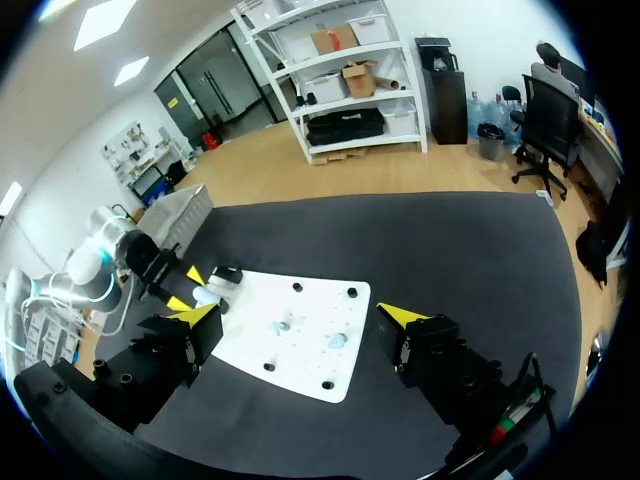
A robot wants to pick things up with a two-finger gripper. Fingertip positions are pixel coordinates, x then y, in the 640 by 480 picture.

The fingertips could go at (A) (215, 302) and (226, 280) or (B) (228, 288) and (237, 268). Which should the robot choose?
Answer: B

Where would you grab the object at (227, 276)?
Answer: [[225, 289], [234, 266]]

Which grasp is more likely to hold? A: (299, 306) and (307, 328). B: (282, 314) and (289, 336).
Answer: B

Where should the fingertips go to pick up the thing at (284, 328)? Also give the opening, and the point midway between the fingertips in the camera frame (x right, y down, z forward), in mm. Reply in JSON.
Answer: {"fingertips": [[267, 327], [294, 325]], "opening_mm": 41, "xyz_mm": [-35, 127, 268]}

